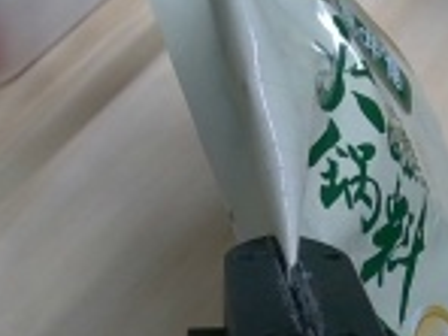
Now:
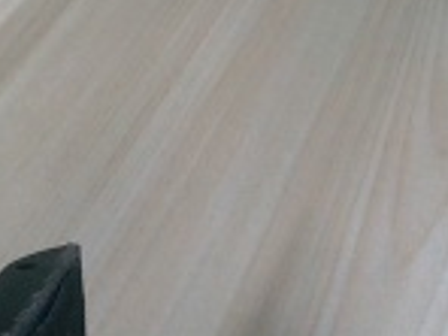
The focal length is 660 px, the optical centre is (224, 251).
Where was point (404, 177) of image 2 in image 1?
out of view
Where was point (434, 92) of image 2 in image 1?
out of view
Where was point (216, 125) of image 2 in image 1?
hidden
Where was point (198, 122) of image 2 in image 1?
hidden
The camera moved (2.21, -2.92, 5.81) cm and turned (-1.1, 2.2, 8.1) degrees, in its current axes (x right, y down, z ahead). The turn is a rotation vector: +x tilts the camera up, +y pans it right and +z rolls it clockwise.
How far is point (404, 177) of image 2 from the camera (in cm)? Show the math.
Match in image 1: out of view, so can't triangulate
Estimated depth ≈ 18.7 cm
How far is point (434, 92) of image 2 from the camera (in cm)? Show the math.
Match in image 1: out of view, so can't triangulate
Estimated depth ≈ 20.2 cm
